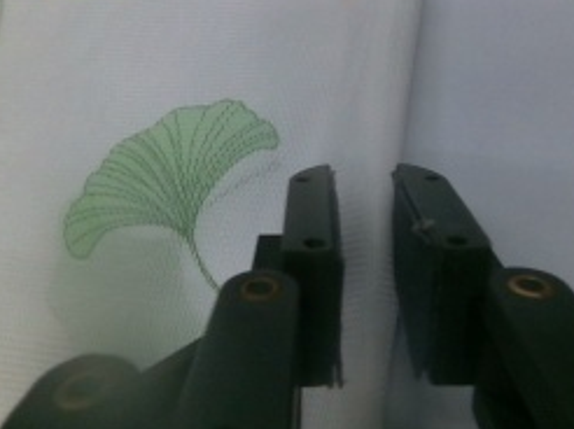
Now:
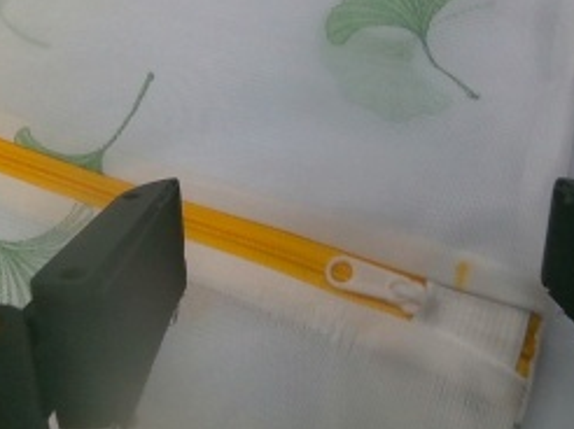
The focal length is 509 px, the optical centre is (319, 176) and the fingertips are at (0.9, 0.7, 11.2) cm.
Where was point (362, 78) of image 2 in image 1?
[113, 307]
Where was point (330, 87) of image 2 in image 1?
[68, 333]
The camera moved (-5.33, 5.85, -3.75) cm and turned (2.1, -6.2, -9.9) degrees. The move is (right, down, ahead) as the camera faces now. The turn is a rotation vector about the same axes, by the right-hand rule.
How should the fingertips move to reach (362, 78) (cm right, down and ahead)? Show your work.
In image 1: (113, 307)
Lens distortion: small
Without the rotation = (113, 307) rotated by (-2.1, 6.2, 9.9) degrees = (153, 290)
Shift in y = 290 − 78 = 212 px
Pixels from centre = 290 − 176 = 114 px
Depth = (focal length × move down − pixels from centre × move ahead) ÷ shift = (509 × 5.85 − 114 × (-3.75)) ÷ 212 = (2977.65 − (-427.5)) ÷ 212 = 3405.15 ÷ 212 = 16.1 cm
Right of the camera = (x − centre x) × depth ÷ focal length = (362 − 319) × 16.1 ÷ 509 = 1.4 cm
Down from the camera = (y − centre y) × depth ÷ focal length = (78 − 176) × 16.1 ÷ 509 = -3.1 cm
Offset = (right, down, depth) − fingertips = (1.4, -3.1, 16.1) − (0.9, 0.7, 11.2) = (0.5, -3.8, 4.9) cm
Would closing now pinch that exact spot? no
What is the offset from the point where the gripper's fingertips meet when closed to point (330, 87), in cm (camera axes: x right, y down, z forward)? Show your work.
In image 1: (68, 333)
Lens distortion: small
Without the rotation = (68, 333) rotated by (-2.1, 6.2, 9.9) degrees = (107, 306)
Shift in x = 107 − 330 = -223 px
Pixels from centre = 107 − 319 = -212 px
Depth = (focal length × move right − pixels from centre × move ahead) ÷ shift = (509 × (-5.33) − (-212) × (-3.75)) ÷ (-223) = (-2712.97 − 795) ÷ (-223) = -3507.97 ÷ (-223) = 15.7 cm
Right of the camera = (x − centre x) × depth ÷ focal length = (330 − 319) × 15.7 ÷ 509 = 0.3 cm
Down from the camera = (y − centre y) × depth ÷ focal length = (87 − 176) × 15.7 ÷ 509 = -2.7 cm
Offset = (right, down, depth) − fingertips = (0.3, -2.7, 15.7) − (0.9, 0.7, 11.2) = (-0.6, -3.4, 4.5) cm
Would closing now pinch that exact spot? no
